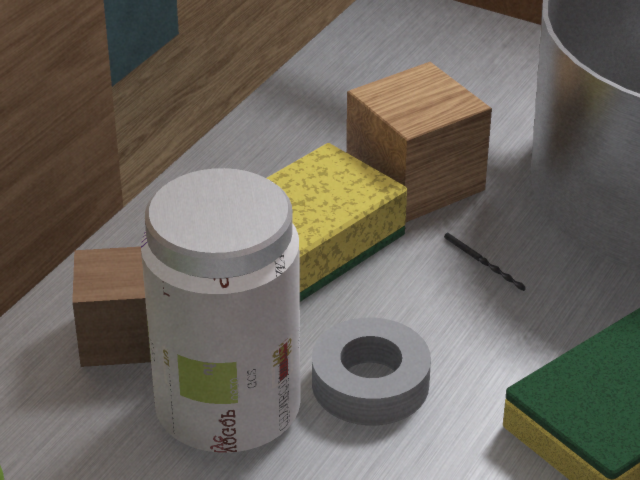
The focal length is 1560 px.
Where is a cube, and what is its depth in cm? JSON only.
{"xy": [421, 136], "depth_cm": 89.0}
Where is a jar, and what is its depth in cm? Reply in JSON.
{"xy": [223, 309], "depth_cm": 71.1}
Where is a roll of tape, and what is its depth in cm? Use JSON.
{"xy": [371, 393], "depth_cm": 78.3}
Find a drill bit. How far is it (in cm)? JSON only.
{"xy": [482, 260], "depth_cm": 89.2}
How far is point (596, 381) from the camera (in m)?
0.780
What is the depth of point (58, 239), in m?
1.387
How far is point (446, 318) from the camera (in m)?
0.857
